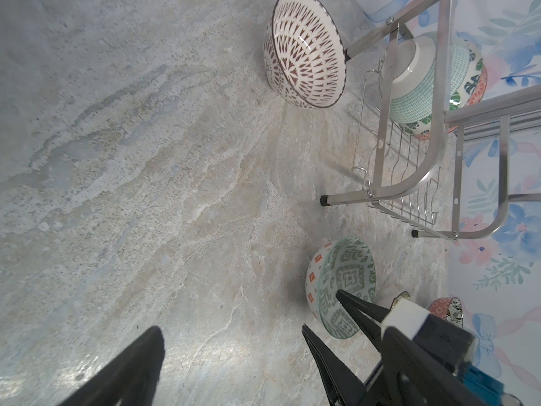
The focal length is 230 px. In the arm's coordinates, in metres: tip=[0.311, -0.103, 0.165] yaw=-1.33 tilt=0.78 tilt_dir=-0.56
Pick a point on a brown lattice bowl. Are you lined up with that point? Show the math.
Brown lattice bowl: at (304, 47)
Where the gripper would land, going straight down: (178, 271)
Error right in the picture ~ 0.140 m
Error up in the picture ~ 0.251 m
Picture right, in the arm's axes = (cos(yaw), sin(yaw)) = (cos(-1.33), sin(-1.33)) = (0.238, -0.971)
Picture up, in the arm's axes = (-sin(yaw), cos(yaw)) = (0.971, 0.238)
Move = error right * picture right + error up * picture up = 0.140 * (0.238, -0.971) + 0.251 * (0.971, 0.238) = (0.277, -0.076) m
New position = tip + move = (0.311, -0.103) + (0.277, -0.076) = (0.588, -0.179) m
Distance to move = sqrt(0.277**2 + (-0.076)**2) = 0.287 m
Lined up (within 0.02 m)? 0.287 >= 0.02, so no
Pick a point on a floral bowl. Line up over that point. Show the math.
Floral bowl: at (342, 265)
Where the gripper would land, going straight down: (178, 271)
Error right in the picture ~ 0.227 m
Error up in the picture ~ -0.019 m (measured parallel to the ground, though from here the point appears above the landing spot)
Picture right, in the arm's axes = (cos(yaw), sin(yaw)) = (cos(-1.33), sin(-1.33)) = (0.238, -0.971)
Picture up, in the arm's axes = (-sin(yaw), cos(yaw)) = (0.971, 0.238)
Move = error right * picture right + error up * picture up = 0.227 * (0.238, -0.971) + (-0.019) * (0.971, 0.238) = (0.036, -0.225) m
New position = tip + move = (0.311, -0.103) + (0.036, -0.225) = (0.347, -0.328) m
Distance to move = sqrt(0.036**2 + (-0.225)**2) = 0.228 m
Already lined up (within 0.02 m)? 0.228 >= 0.02, so no
